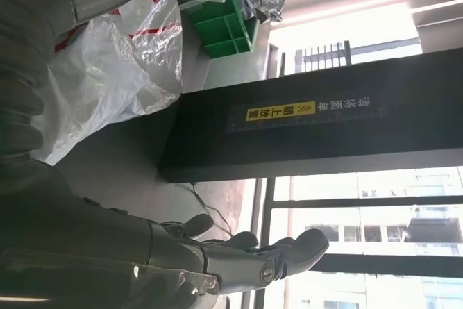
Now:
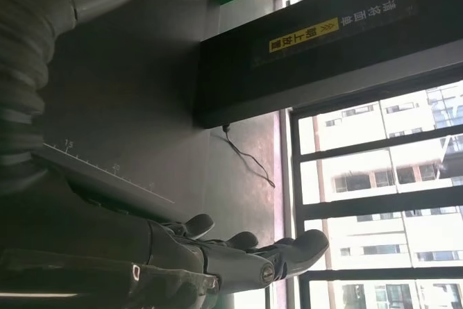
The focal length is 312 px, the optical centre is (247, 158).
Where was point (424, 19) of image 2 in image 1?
[394, 122]
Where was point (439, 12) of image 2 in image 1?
[409, 119]
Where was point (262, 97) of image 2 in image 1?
[230, 165]
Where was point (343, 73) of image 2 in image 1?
[312, 158]
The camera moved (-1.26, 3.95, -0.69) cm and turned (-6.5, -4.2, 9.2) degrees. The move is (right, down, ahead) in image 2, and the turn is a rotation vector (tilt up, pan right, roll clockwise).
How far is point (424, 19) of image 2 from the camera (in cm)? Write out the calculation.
Same point in image 1: (394, 122)
Lens distortion: small
Corrected for the turn = (394, 122) rotated by (6.5, 4.2, -9.2) degrees = (416, 57)
Shift in y = 57 − 19 = 38 px
Pixels from centre = 57 − 158 = -101 px
Depth = (focal length × move down − pixels from centre × move ahead) / shift = (312 × 3.95 − (-101) × (-0.69)) / 38 = (1232.4 − 69.69) / 38 = 1162.71 / 38 = 30.6 cm
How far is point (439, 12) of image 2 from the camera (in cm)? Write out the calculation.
Same point in image 1: (409, 119)
Lens distortion: small
Corrected for the turn = (409, 119) rotated by (6.5, 4.2, -9.2) degrees = (432, 51)
Shift in y = 51 − 12 = 39 px
Pixels from centre = 51 − 158 = -107 px
Depth = (focal length × move down − pixels from centre × move ahead) / shift = (312 × 3.95 − (-107) × (-0.69)) / 39 = (1232.4 − 73.83) / 39 = 1158.57 / 39 = 29.7 cm
